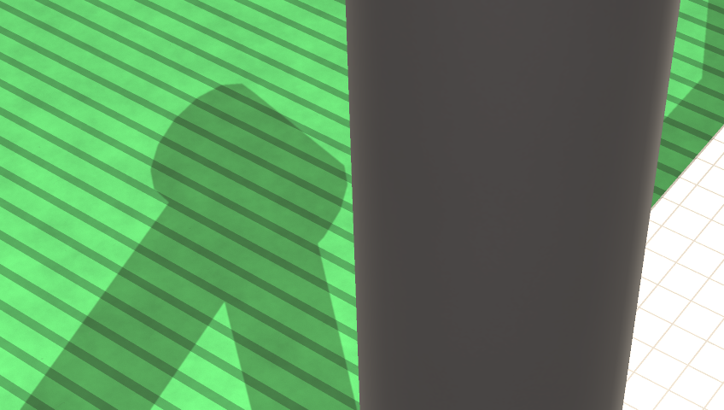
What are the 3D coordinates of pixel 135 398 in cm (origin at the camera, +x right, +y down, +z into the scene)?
(-26.2, 22.3, 191.7)

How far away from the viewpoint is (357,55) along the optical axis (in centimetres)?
25.0

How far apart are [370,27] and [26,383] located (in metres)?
1.757

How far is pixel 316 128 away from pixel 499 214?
1.996 m

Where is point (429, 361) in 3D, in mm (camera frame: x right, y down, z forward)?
(11, 26, 280)

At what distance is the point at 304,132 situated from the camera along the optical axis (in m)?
2.237

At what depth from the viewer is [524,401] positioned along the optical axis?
283 mm

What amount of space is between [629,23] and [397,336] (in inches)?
2.99

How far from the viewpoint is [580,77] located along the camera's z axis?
23.4cm

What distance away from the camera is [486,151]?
0.797 ft

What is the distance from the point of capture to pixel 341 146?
2216 mm

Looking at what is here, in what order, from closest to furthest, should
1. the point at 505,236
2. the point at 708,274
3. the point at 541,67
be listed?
1. the point at 541,67
2. the point at 505,236
3. the point at 708,274

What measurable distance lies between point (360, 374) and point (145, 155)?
1.929 metres

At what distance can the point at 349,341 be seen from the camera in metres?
1.972

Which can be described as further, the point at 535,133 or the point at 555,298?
the point at 555,298

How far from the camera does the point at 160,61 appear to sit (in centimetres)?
235.1

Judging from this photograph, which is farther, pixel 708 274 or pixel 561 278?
pixel 708 274

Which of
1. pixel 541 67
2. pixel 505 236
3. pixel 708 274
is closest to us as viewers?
pixel 541 67

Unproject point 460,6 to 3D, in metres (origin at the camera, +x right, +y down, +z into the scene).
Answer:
(0.013, -0.027, 0.225)

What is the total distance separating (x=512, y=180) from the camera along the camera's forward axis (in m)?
0.246

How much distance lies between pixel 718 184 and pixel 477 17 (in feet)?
2.333

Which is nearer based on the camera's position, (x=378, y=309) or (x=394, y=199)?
(x=394, y=199)
